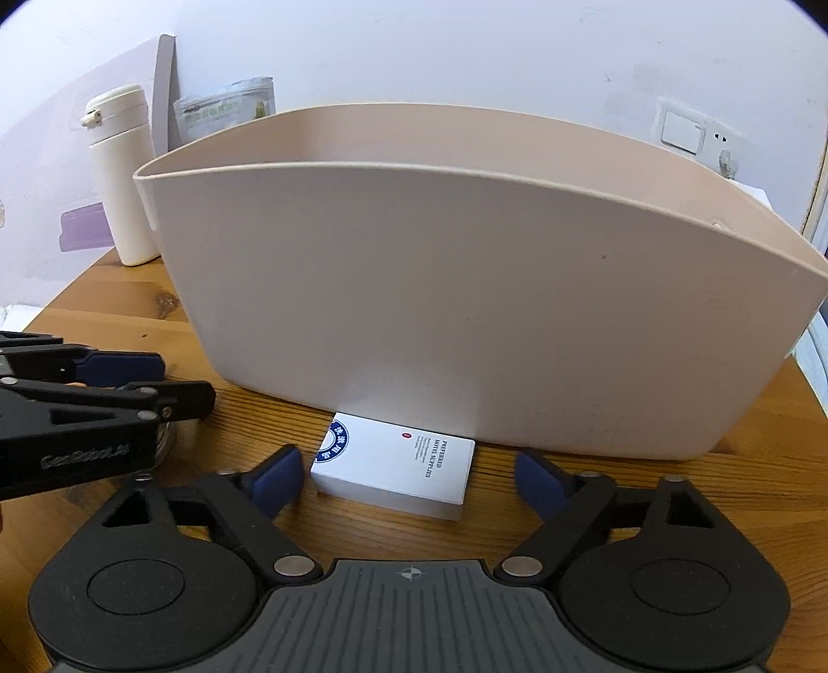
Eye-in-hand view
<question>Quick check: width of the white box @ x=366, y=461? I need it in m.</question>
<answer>0.034 meters.</answer>
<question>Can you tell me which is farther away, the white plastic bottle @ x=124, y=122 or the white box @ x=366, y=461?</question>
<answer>The white plastic bottle.</answer>
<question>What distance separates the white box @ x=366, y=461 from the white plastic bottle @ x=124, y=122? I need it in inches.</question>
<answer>13.5 inches.</answer>
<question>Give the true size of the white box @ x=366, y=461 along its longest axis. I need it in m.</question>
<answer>0.059 meters.</answer>
